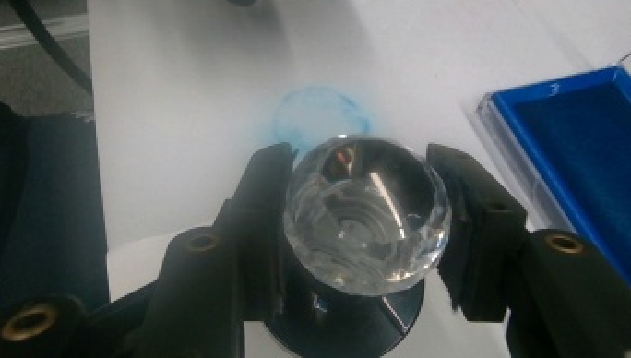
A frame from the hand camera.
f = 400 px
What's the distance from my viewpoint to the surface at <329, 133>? Maybe 0.201 m.
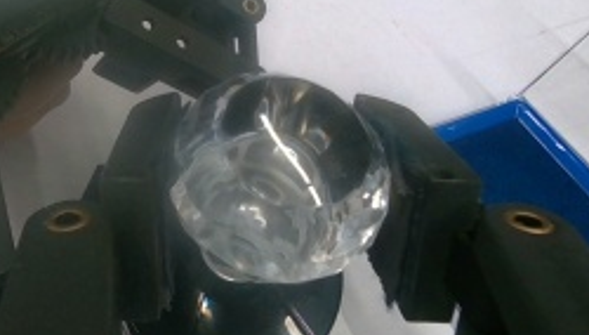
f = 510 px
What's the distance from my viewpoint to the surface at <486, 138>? Maybe 0.240 m.
